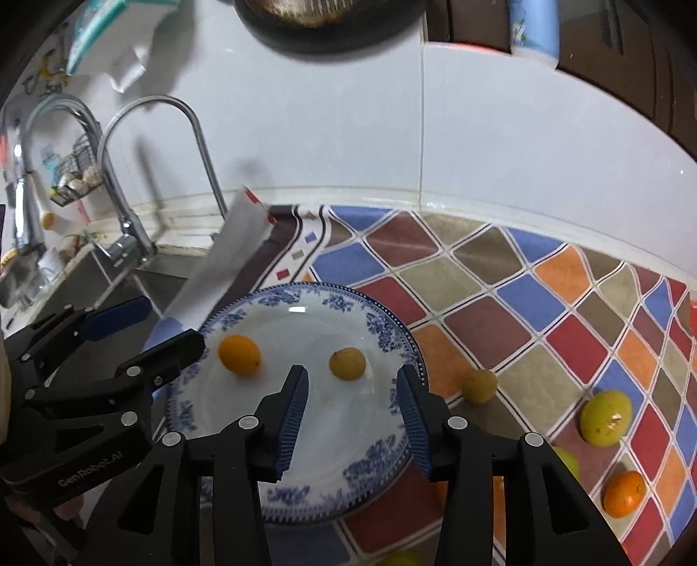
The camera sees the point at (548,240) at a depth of 256 mm.
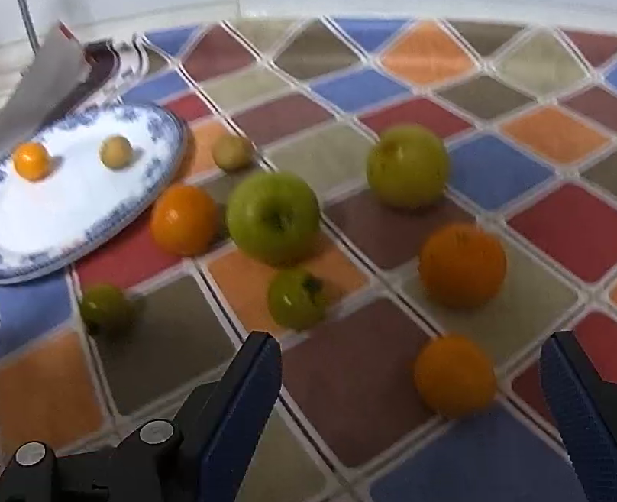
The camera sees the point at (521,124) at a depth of 325 mm.
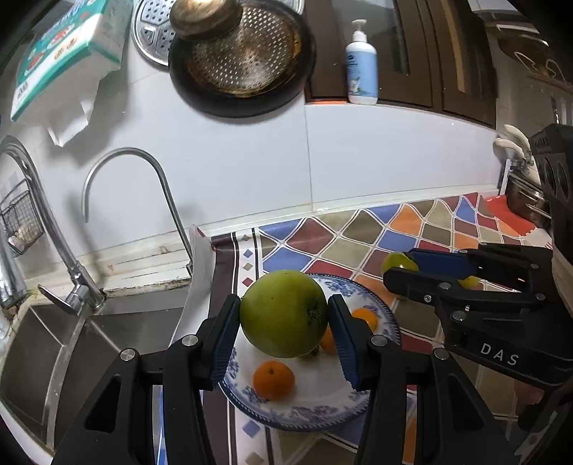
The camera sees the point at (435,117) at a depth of 345 mm.
